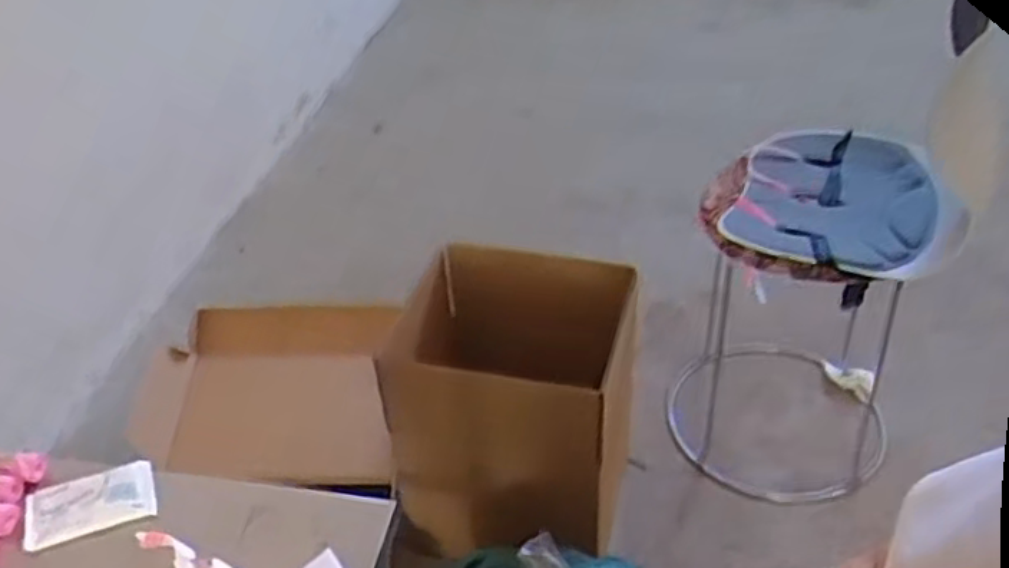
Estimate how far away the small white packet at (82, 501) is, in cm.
90.1
